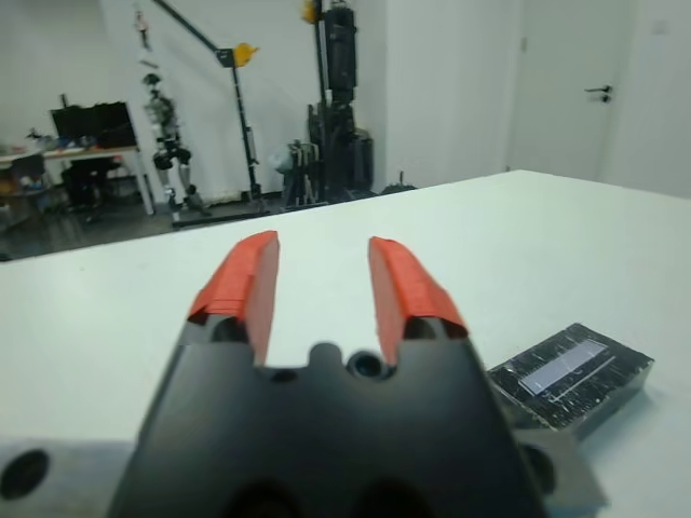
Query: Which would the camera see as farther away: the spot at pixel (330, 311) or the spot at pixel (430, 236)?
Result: spot at pixel (430, 236)
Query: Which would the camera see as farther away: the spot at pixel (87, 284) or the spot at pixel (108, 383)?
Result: spot at pixel (87, 284)
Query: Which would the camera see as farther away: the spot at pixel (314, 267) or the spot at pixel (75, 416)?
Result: spot at pixel (314, 267)
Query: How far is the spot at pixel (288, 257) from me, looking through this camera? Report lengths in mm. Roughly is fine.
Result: 426
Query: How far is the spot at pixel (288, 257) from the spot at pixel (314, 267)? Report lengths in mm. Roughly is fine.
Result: 42
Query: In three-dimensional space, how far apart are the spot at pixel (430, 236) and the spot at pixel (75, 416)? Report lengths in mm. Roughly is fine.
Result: 461
